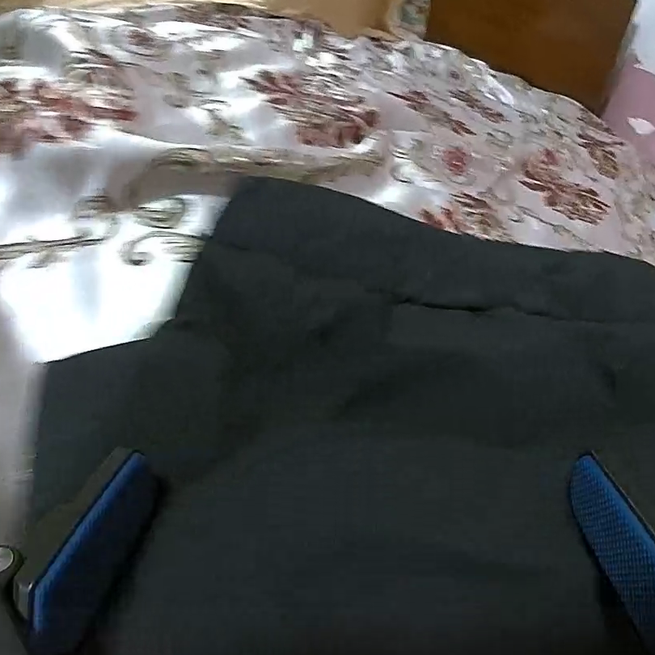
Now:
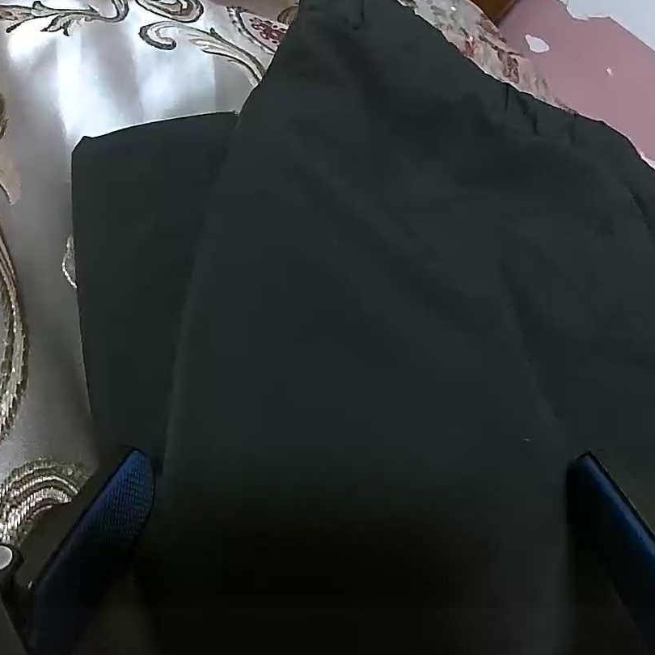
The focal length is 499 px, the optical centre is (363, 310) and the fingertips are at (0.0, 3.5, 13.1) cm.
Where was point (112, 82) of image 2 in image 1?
[83, 307]
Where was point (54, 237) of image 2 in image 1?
[17, 445]
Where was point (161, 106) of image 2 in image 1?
[126, 321]
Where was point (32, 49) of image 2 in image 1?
[17, 287]
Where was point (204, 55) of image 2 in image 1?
[177, 264]
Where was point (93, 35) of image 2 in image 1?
[71, 264]
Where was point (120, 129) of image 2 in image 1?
[78, 353]
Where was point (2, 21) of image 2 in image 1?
out of view
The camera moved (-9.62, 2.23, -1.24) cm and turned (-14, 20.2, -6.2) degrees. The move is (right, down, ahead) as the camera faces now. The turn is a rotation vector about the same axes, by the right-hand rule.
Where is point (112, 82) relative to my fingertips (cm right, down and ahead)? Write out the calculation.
In image 1: (83, 307)
Lens distortion: large, but it mostly cancels out here
With the camera's turn undone = (83, 307) rotated by (14, -20.2, 6.2) degrees = (-235, 102)
Shift in x = -235 − 112 = -347 px
Pixels from centre = -235 − 363 = -598 px
Depth = (focal length × move right − pixels from centre × move ahead) / shift = (499 × (-9.62) − (-598) × (-1.24)) / (-347) = (-4800.38 − 741.52) / (-347) = -5541.9 / (-347) = 16.0 cm
Right of the camera ≈ -9.7 cm
Down from the camera ≈ -8.7 cm
From the fingertips = (right, down, depth) − fingertips = (-9.7, -8.7, 16.0) − (0.0, 3.5, 13.1) = (-9.7, -12.2, 2.9) cm
Between the fingers? no
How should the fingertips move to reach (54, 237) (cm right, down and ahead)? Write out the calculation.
In image 1: (17, 445)
Lens distortion: too large to triangulate
Depth ≈ 11.2 cm
Right of the camera ≈ -8.1 cm
Down from the camera ≈ -1.9 cm
From the fingertips = (right, down, depth) − fingertips = (-8.1, -1.9, 11.2) − (0.0, 3.5, 13.1) = (-8.1, -5.4, -1.9) cm
Between the fingers? no
